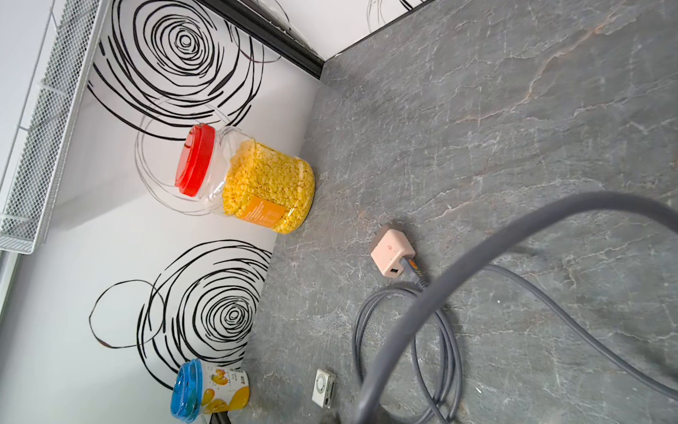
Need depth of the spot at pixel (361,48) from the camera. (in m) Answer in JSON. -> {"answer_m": 0.603}
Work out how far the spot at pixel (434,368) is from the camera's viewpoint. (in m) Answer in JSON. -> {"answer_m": 0.302}
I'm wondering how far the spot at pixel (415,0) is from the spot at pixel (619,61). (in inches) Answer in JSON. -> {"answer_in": 13.8}
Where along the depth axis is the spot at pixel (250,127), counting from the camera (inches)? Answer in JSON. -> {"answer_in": 28.3}
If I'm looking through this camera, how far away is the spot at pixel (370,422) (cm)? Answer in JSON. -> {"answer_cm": 7.6}
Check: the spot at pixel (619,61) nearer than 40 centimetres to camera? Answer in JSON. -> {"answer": true}
